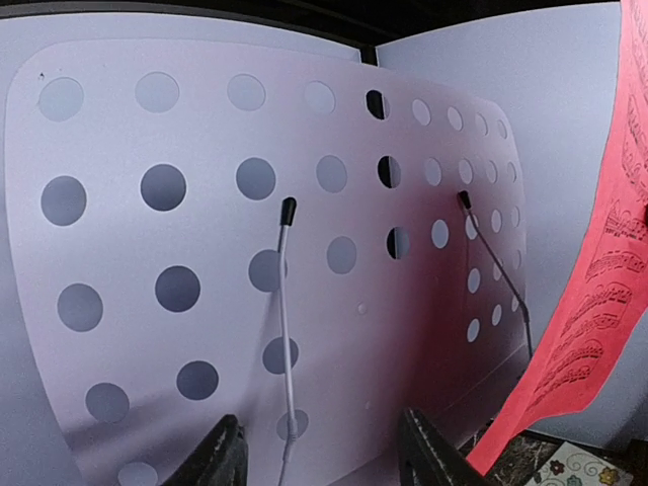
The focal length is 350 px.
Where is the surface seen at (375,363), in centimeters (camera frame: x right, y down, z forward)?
(3.6, 7.2, 20.0)

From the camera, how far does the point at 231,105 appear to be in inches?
5.82

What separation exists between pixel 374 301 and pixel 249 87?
5.26 inches

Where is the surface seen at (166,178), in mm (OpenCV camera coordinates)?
(-62, -27, 134)

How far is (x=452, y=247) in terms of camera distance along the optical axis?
238mm

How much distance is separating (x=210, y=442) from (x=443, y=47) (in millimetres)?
833

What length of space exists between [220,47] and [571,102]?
676mm

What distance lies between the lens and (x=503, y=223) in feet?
0.93

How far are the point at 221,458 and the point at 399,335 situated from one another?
16.2 cm

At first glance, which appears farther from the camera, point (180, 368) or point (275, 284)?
point (275, 284)

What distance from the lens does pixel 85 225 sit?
0.12m

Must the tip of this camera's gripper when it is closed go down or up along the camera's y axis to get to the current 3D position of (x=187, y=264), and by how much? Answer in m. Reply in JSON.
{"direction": "up", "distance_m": 0.045}

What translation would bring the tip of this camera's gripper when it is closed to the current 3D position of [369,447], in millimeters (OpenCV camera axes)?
(33, 80, 109)

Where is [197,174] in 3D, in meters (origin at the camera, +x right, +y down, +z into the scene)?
(-0.050, -0.030, 0.141)

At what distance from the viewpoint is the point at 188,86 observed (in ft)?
0.45

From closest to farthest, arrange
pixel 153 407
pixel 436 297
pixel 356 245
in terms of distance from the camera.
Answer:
1. pixel 153 407
2. pixel 356 245
3. pixel 436 297

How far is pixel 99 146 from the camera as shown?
0.385 feet

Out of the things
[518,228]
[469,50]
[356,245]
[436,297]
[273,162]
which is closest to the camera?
[273,162]

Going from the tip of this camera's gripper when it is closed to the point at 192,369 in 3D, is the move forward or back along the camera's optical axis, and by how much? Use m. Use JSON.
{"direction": "forward", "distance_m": 0.049}

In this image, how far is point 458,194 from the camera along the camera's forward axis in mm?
241

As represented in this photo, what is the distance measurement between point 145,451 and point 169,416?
0.074 feet

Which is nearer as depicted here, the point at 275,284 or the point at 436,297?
the point at 275,284

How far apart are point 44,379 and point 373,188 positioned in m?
0.19

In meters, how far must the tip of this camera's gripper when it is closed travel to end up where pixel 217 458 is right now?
0.04

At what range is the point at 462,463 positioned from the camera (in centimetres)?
6.0

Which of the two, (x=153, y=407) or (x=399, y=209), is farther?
(x=399, y=209)

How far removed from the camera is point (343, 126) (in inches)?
7.22
